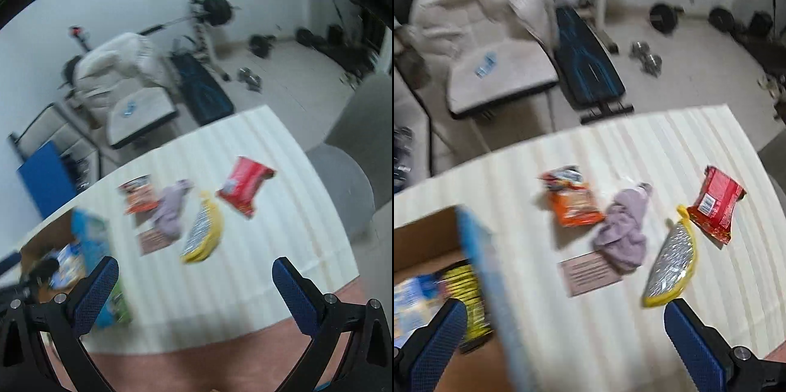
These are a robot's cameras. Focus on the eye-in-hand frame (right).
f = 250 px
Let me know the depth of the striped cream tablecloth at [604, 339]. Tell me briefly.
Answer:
Depth: 28.8 cm.
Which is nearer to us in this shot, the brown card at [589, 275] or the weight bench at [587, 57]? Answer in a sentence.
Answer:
The brown card is closest.
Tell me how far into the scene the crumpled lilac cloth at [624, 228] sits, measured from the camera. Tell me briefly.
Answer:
Roughly 30.1 cm.
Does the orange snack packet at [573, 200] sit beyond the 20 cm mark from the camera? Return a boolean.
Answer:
true
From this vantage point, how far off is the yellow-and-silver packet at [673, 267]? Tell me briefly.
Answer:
Roughly 30.4 cm.
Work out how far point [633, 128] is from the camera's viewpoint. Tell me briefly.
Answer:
Roughly 40.9 cm.
